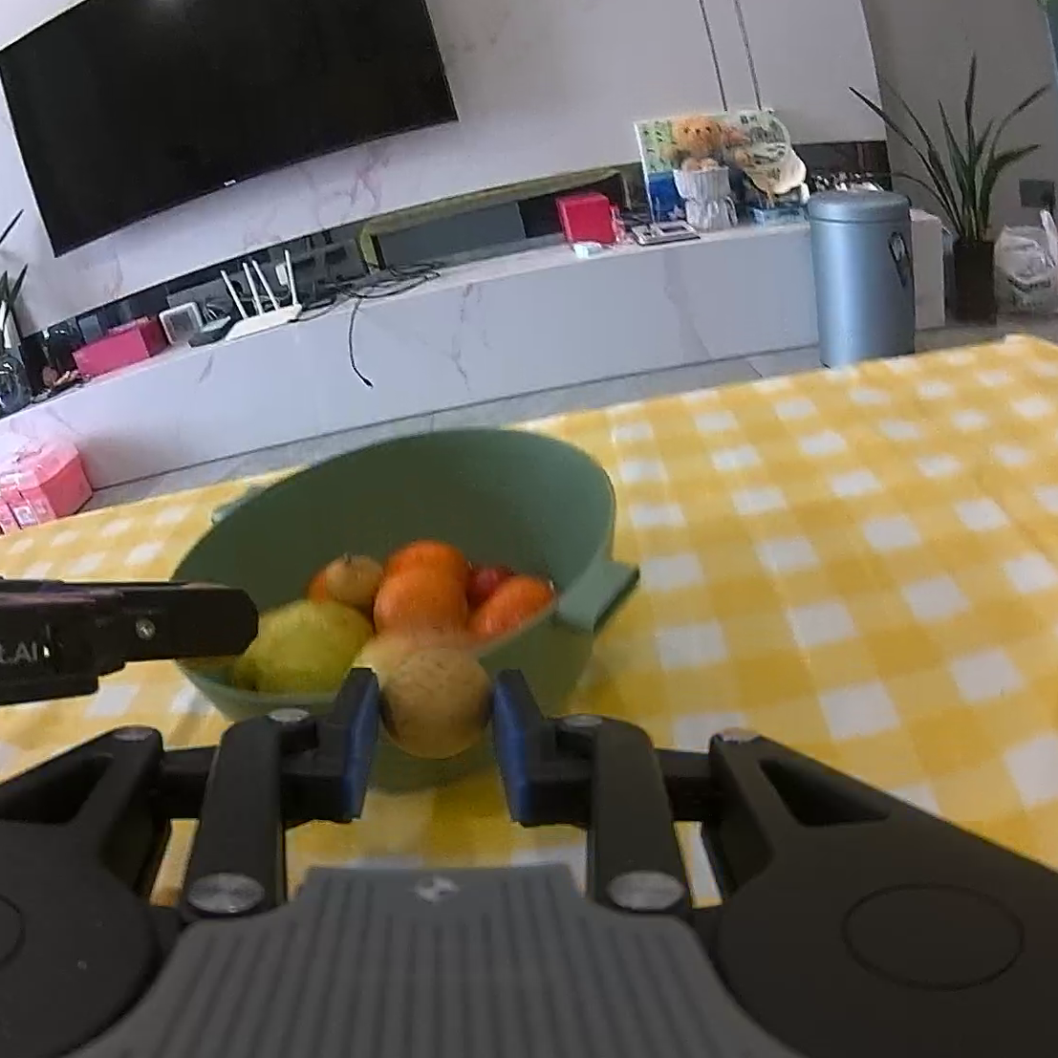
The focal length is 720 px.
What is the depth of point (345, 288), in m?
1.846
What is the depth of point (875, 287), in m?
1.283
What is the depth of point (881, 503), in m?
0.349
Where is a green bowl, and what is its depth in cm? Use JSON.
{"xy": [520, 500], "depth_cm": 35.6}
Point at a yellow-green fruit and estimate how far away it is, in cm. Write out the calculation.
Location: (435, 690)
Edge pixels: (437, 648), (437, 759)
Span in pixels = 759 - 648 = 111 px
Actual span ≈ 2.2 cm
Distance from the camera = focal length * actual span / span in pixels = 720 * 2.2 / 111 = 14.3 cm
